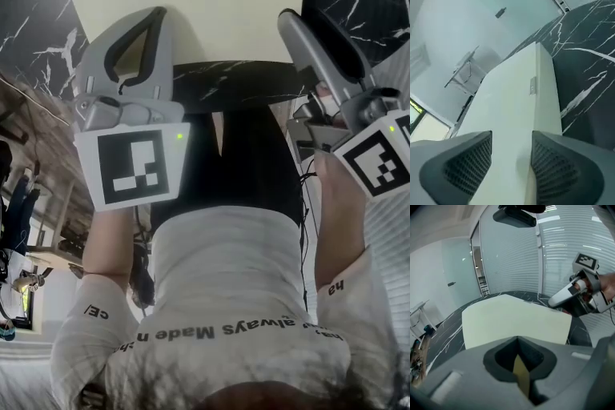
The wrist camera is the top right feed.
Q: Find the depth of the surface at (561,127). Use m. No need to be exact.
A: 0.18 m
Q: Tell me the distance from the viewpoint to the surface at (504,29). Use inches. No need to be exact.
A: 75 in
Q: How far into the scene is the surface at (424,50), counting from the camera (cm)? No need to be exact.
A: 255 cm
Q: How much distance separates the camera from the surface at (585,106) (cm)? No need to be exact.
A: 16 cm
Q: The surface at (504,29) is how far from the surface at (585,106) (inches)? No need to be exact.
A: 86 in
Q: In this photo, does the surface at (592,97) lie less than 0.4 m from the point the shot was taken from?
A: Yes
